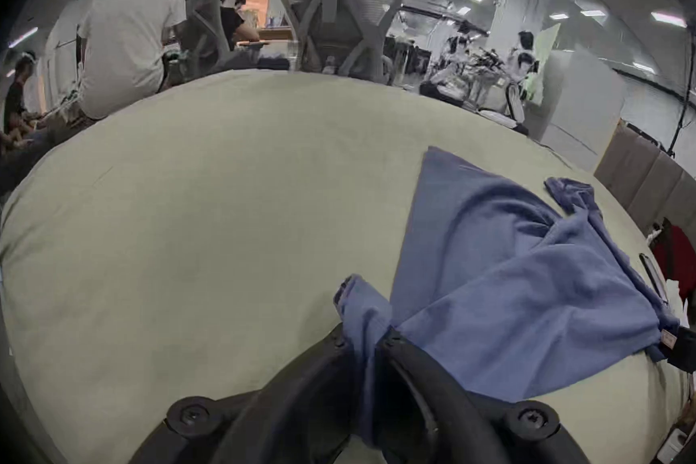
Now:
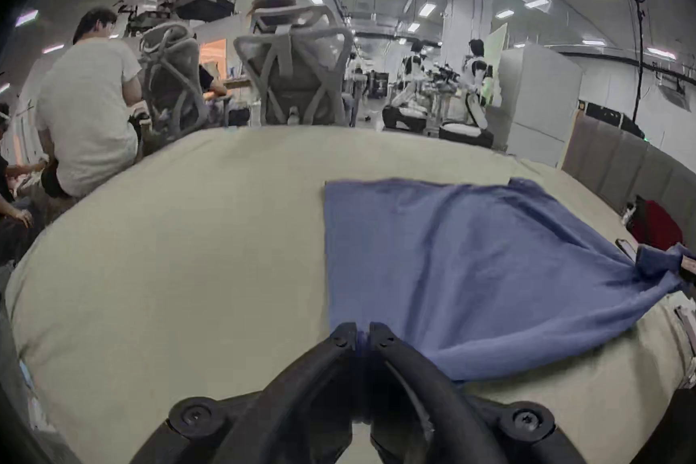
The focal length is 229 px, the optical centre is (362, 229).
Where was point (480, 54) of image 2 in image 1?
[528, 47]
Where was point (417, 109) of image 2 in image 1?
[455, 90]
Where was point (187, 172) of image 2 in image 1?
[208, 98]
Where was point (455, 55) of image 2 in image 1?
[502, 45]
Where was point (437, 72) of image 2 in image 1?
[481, 56]
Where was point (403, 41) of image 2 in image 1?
[451, 23]
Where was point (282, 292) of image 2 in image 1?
[285, 211]
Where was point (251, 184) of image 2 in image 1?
[274, 111]
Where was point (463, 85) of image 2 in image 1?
[506, 74]
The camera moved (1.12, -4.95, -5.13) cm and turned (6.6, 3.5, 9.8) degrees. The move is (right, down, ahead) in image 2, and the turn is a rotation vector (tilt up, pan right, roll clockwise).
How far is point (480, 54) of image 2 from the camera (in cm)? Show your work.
In image 1: (528, 47)
Lens distortion: too large to triangulate
Depth by eye ≈ 203.3 cm
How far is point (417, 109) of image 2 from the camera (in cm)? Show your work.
In image 1: (455, 90)
Lens distortion: too large to triangulate
Depth by eye ≈ 341.4 cm
